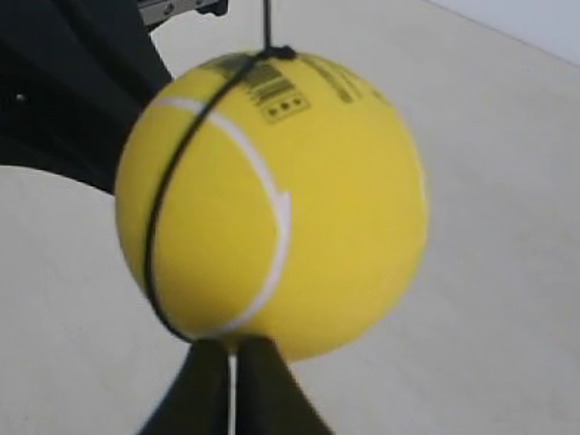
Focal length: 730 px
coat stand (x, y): Not found
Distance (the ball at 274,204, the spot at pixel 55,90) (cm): 8.4
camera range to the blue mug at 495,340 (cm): Not in the image
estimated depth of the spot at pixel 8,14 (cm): 16.8
